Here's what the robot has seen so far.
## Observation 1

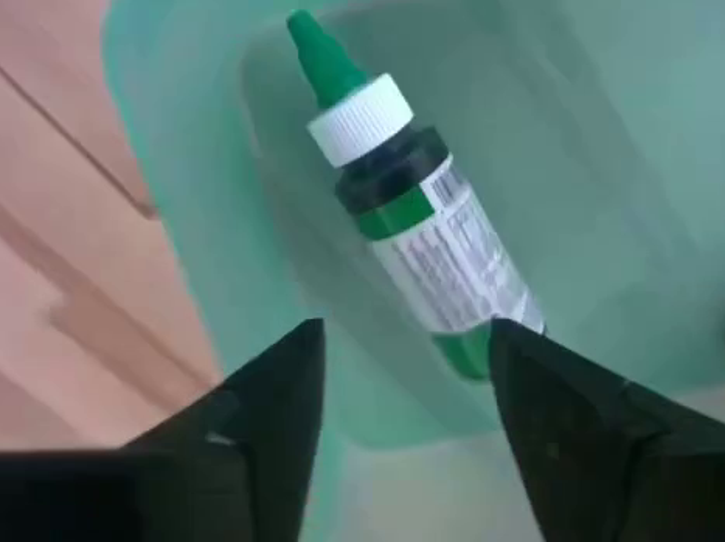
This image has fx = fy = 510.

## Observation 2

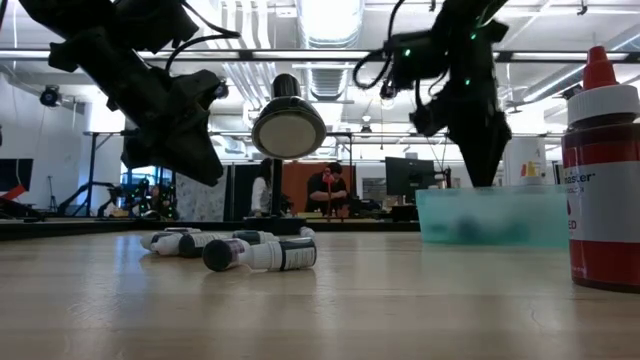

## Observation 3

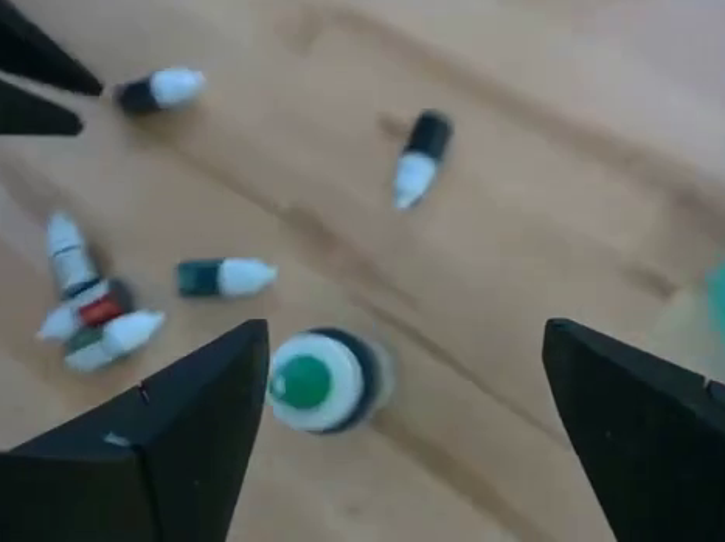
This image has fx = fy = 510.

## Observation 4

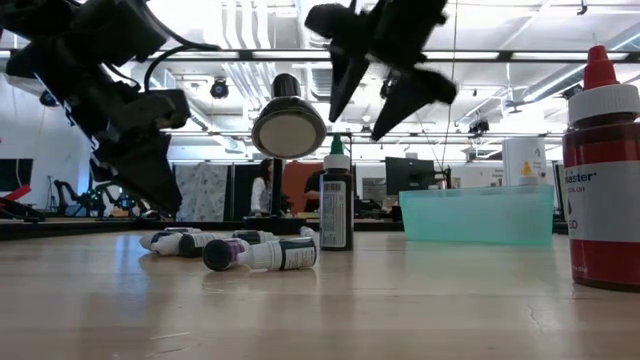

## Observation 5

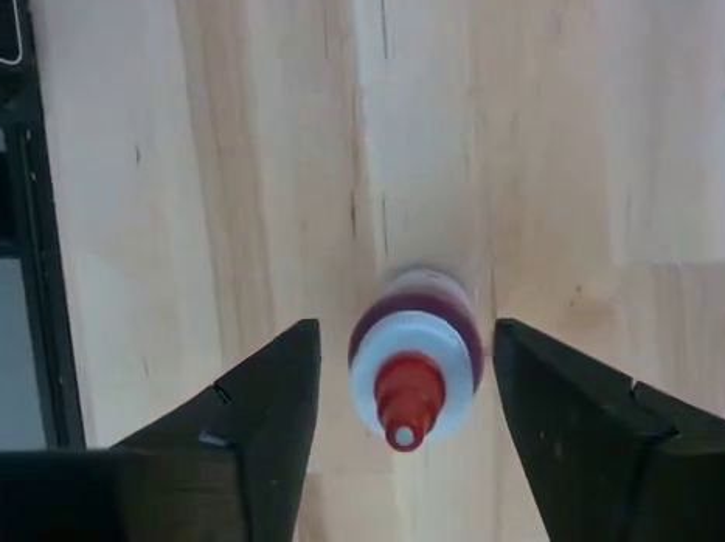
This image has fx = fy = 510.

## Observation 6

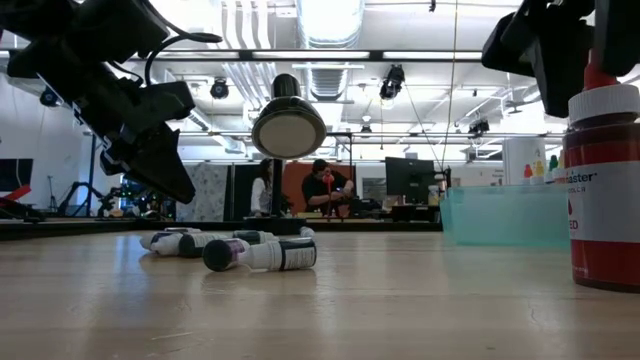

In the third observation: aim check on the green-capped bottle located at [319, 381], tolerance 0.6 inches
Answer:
nope
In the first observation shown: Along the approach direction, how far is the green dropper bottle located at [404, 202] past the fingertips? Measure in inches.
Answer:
1.0 inches
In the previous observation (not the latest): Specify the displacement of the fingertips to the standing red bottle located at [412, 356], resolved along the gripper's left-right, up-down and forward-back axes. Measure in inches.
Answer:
0.0 inches left; 0.3 inches down; 0.4 inches forward
